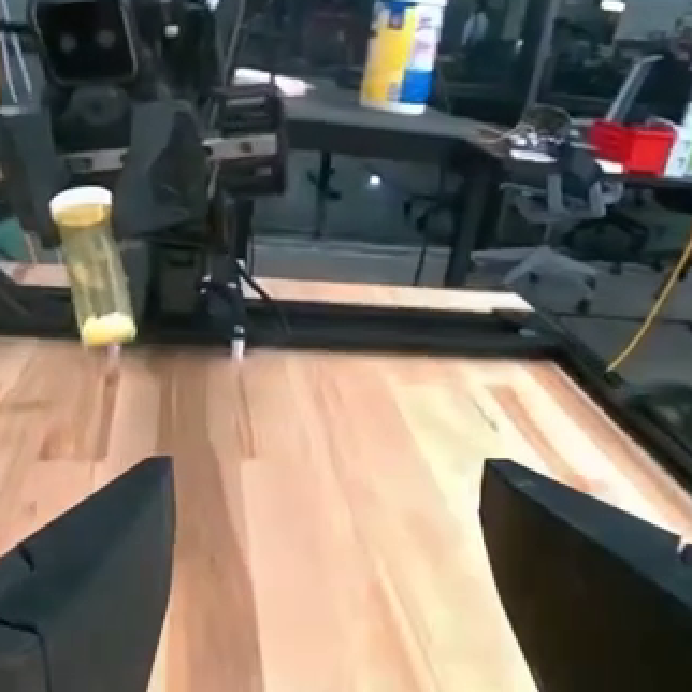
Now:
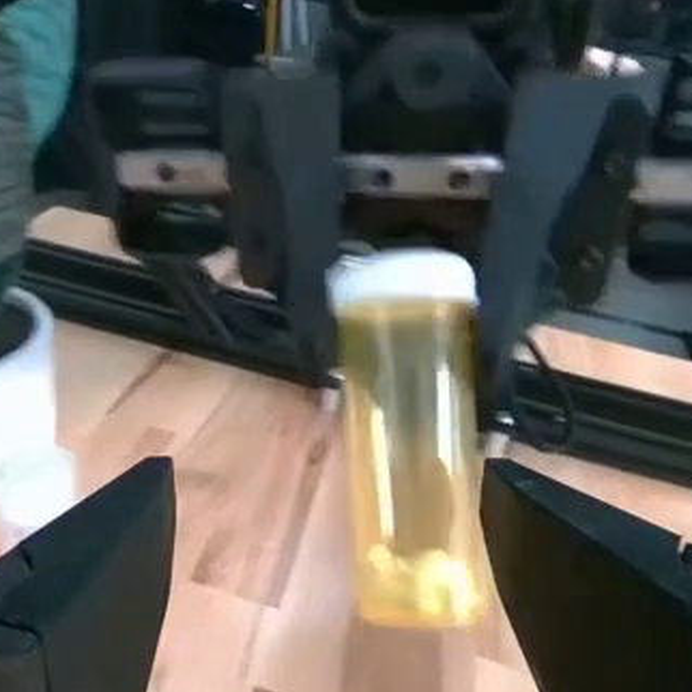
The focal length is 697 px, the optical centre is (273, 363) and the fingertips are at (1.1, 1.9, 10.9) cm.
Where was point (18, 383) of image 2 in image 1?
out of view
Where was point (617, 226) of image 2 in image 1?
[207, 172]
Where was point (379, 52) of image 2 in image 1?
[72, 98]
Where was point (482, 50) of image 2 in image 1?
[125, 94]
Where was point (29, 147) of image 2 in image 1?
out of view
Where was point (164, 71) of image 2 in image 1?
out of view
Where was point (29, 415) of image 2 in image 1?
out of view
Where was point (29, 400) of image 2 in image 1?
out of view
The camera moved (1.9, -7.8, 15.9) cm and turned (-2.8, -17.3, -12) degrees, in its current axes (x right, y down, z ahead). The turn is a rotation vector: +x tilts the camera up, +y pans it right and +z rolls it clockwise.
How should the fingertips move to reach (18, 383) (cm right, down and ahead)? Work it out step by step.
Same point in image 1: out of view, so can't triangulate
Depth ≈ 31.9 cm
Right of the camera = (x − centre x) × depth ÷ focal length = (18 − 273) × 31.9 ÷ 697 = -11.7 cm
Down from the camera = (y − centre y) × depth ÷ focal length = (383 − 363) × 31.9 ÷ 697 = 0.9 cm
Offset = (right, down, depth) − fingertips = (-11.7, 0.9, 31.9) − (1.1, 1.9, 10.9) = (-12.8, -1.0, 21.0) cm
Between the fingers? no
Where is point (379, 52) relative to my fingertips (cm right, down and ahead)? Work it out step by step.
Same point in image 1: (72, 98)
Lens distortion: too large to triangulate
Depth ≈ 18.4 cm
Right of the camera = (x − centre x) × depth ÷ focal length = (379 − 273) × 18.4 ÷ 697 = 2.8 cm
Down from the camera = (y − centre y) × depth ÷ focal length = (52 − 363) × 18.4 ÷ 697 = -8.2 cm
Offset = (right, down, depth) − fingertips = (2.8, -8.2, 18.4) − (1.1, 1.9, 10.9) = (1.7, -10.1, 7.5) cm
Between the fingers? no
